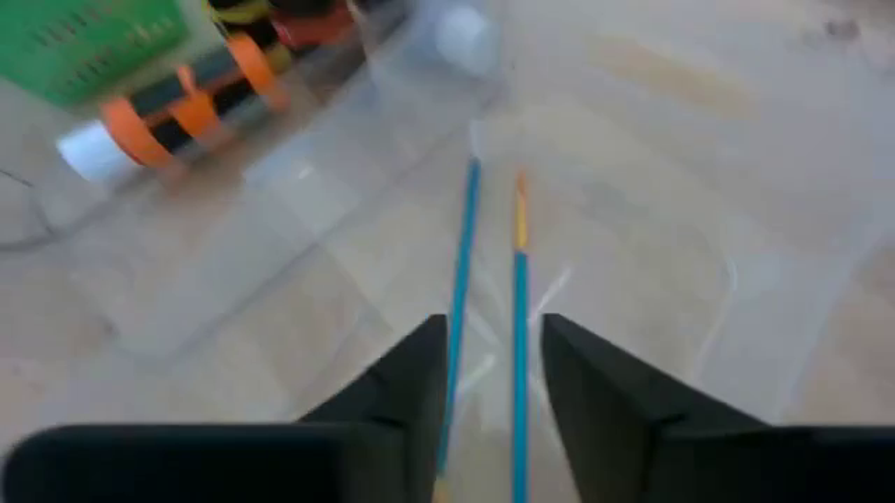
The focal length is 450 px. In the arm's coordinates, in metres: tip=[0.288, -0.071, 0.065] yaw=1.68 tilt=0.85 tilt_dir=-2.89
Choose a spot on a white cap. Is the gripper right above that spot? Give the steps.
White cap: pixel (94, 155)
Where the gripper would land: (507, 385)
Error right in the image ~ -0.182 m
Error up in the image ~ 0.100 m
Image right, in the arm's axes = (cos(yaw), sin(yaw)) = (cos(1.68), sin(1.68)) = (-0.109, 0.994)
Image up, in the arm's axes = (-sin(yaw), cos(yaw)) = (-0.994, -0.109)
Move = error right * image right + error up * image up = -0.182 * (-0.109, 0.994) + 0.100 * (-0.994, -0.109) = (-0.080, -0.192) m
New position = tip + move = (0.288, -0.071) + (-0.080, -0.192) = (0.208, -0.263) m
Length of the move = sqrt((-0.080)**2 + (-0.192)**2) = 0.208 m
Lined up (within 0.02 m)? 0.208 >= 0.02, so no
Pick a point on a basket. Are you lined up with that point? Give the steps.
Basket: pixel (76, 42)
Where the gripper would land: (507, 385)
Error right in the image ~ -0.219 m
Error up in the image ~ 0.176 m
Image right, in the arm's axes = (cos(yaw), sin(yaw)) = (cos(1.68), sin(1.68)) = (-0.109, 0.994)
Image up, in the arm's axes = (-sin(yaw), cos(yaw)) = (-0.994, -0.109)
Move = error right * image right + error up * image up = -0.219 * (-0.109, 0.994) + 0.176 * (-0.994, -0.109) = (-0.151, -0.237) m
New position = tip + move = (0.288, -0.071) + (-0.151, -0.237) = (0.137, -0.308) m
Length of the move = sqrt((-0.151)**2 + (-0.237)**2) = 0.281 m
Lined up (within 0.02 m)? 0.281 >= 0.02, so no
